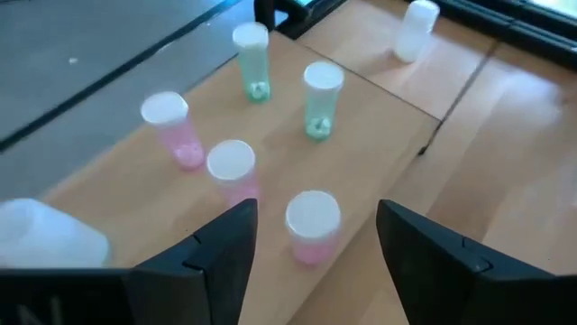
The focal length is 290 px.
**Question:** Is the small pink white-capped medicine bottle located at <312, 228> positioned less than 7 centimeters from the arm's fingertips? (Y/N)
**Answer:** Y.

